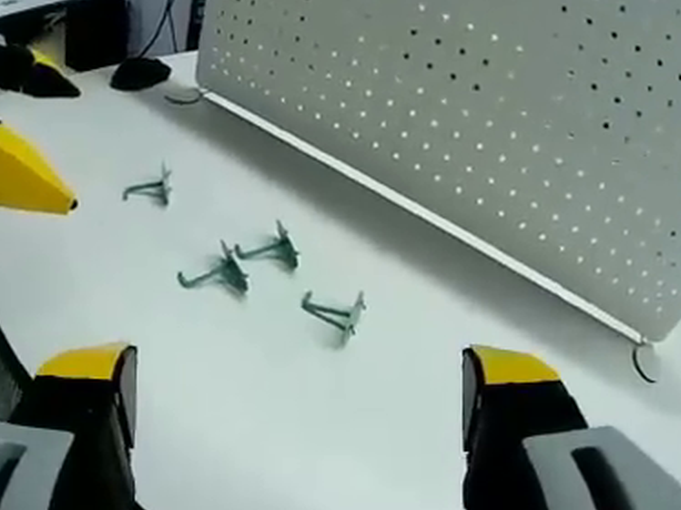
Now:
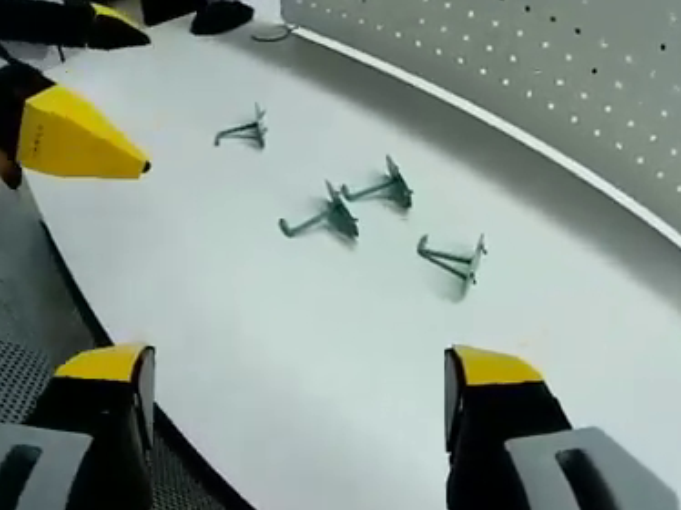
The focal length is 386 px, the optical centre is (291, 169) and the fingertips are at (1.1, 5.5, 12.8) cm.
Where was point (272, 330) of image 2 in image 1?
[168, 370]
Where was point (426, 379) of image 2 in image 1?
[308, 420]
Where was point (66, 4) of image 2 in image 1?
[9, 47]
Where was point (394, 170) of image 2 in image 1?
[283, 233]
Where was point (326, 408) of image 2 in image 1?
[217, 442]
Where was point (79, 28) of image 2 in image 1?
[19, 73]
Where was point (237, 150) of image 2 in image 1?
[143, 206]
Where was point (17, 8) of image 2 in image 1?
out of view
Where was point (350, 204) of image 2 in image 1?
[242, 262]
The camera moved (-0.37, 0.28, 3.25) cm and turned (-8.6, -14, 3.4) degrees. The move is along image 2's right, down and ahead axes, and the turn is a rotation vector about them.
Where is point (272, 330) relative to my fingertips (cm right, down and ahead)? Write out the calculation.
Match in image 1: (168, 370)
Lens distortion: too large to triangulate
Estimated depth ≈ 19.8 cm
Right of the camera ≈ -1.0 cm
Down from the camera ≈ 8.8 cm
Offset = (right, down, depth) − fingertips = (-1.0, 8.8, 19.8) − (1.1, 5.5, 12.8) = (-2.1, 3.3, 7.0) cm
Between the fingers? no
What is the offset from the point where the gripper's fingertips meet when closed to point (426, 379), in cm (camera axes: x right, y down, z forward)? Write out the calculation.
Match in image 1: (308, 420)
Lens distortion: too large to triangulate
Estimated depth ≈ 17.3 cm
Right of the camera ≈ 7.2 cm
Down from the camera ≈ 11.1 cm
Offset = (right, down, depth) − fingertips = (7.2, 11.1, 17.3) − (1.1, 5.5, 12.8) = (6.1, 5.6, 4.5) cm
Between the fingers? no
